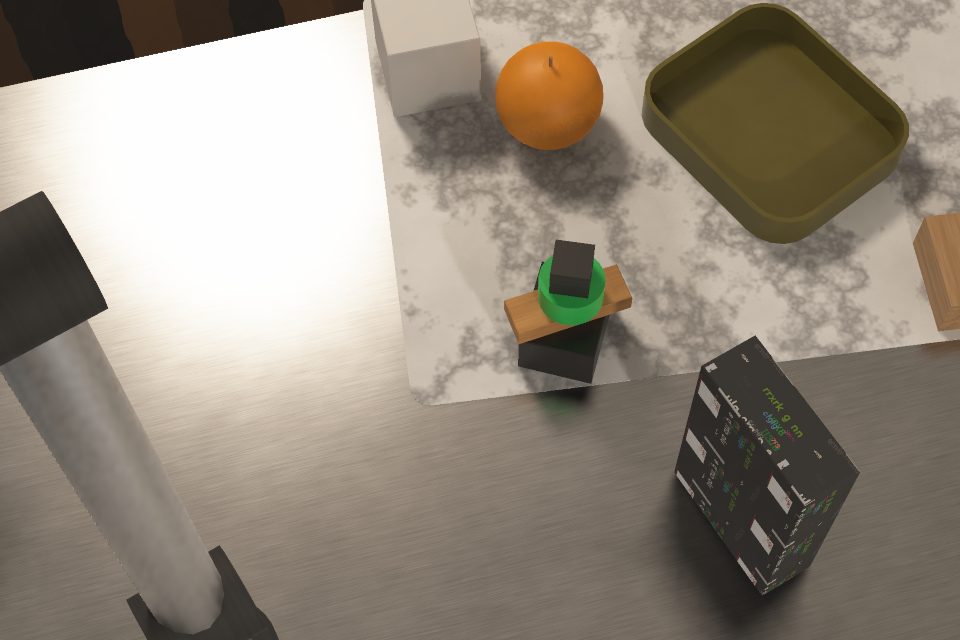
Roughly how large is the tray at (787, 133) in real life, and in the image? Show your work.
Physical size ≈ 17.4 cm
Endpoints: (694, 41), (855, 200)
Size in the image = √((855 − 694)² + (200 − 41)²) = 226 px
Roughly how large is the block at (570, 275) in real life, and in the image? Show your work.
Physical size ≈ 3.5 cm
Endpoints: (568, 295), (575, 242)
Size in the image = √((575 − 568)² + (295 − 242)²) = 53 px
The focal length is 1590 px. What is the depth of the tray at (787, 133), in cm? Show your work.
Distance from the camera = focal length × physical size / size in the image = 1590 × 17.4 / 226 = 122.4 cm
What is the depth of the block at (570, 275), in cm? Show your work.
Distance from the camera = focal length × physical size / size in the image = 1590 × 3.5 / 53 = 105.0 cm
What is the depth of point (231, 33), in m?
1.691
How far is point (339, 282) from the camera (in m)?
1.145
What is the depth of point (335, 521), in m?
1.061
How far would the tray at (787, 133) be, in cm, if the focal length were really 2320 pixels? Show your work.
Distance from the camera = focal length × physical size / size in the image = 2320 × 17.4 / 226 = 178.6 cm
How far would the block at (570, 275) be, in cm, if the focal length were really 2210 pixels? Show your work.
Distance from the camera = focal length × physical size / size in the image = 2210 × 3.5 / 53 = 145.9 cm
